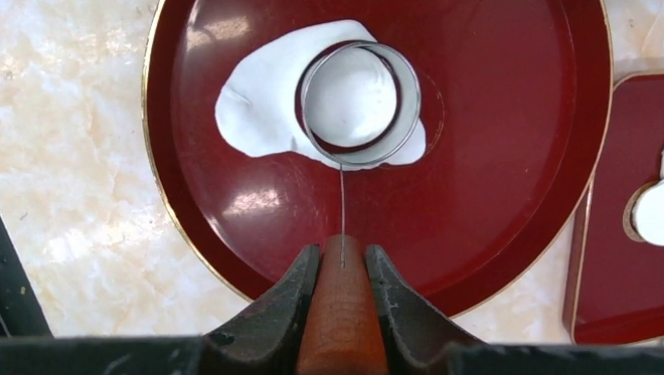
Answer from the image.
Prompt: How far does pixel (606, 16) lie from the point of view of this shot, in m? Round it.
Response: 0.27 m

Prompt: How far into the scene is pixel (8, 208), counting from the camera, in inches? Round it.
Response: 10 in

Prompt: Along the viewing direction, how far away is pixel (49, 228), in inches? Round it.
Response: 11 in

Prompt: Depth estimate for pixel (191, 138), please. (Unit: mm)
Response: 267 mm

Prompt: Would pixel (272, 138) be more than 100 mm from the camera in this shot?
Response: Yes

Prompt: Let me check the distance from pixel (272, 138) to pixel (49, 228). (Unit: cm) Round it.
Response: 15 cm

